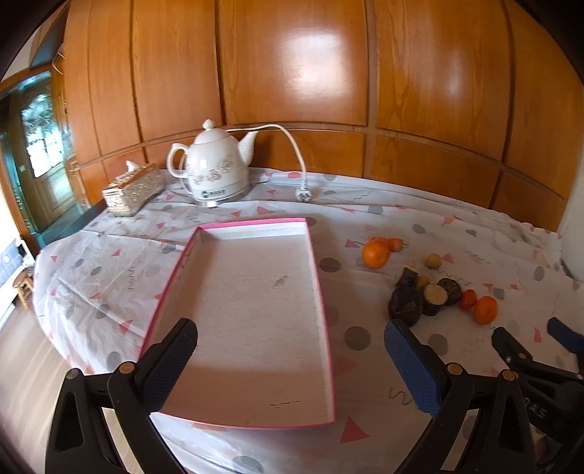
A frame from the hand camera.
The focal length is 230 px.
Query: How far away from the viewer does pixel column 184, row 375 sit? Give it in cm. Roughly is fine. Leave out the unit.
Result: 19
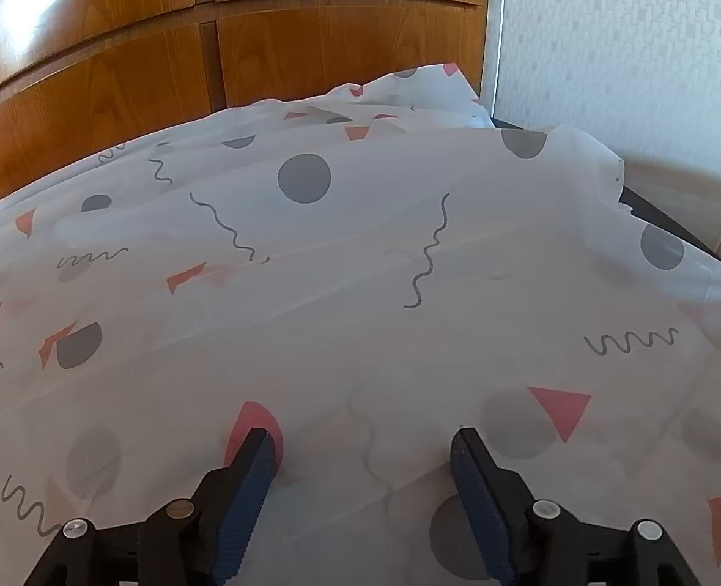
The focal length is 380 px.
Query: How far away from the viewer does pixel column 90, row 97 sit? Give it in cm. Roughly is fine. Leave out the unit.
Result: 30
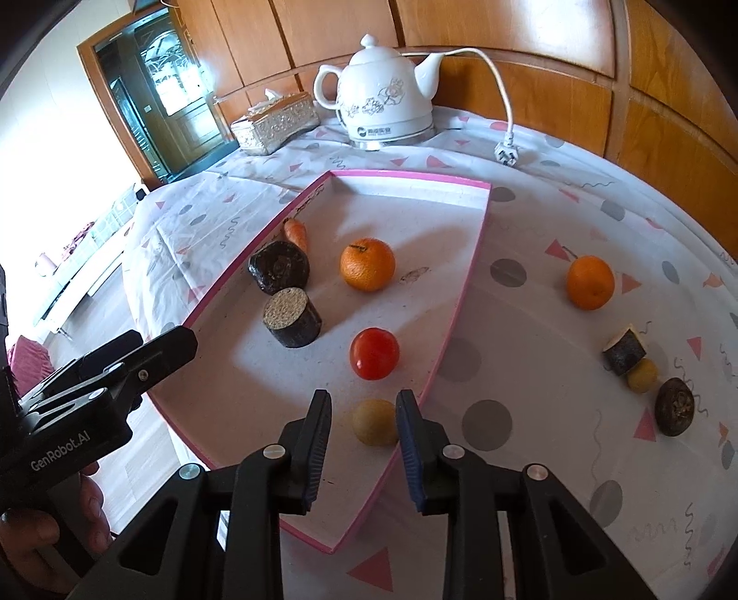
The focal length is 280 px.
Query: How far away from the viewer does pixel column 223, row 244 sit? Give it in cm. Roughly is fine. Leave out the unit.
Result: 31
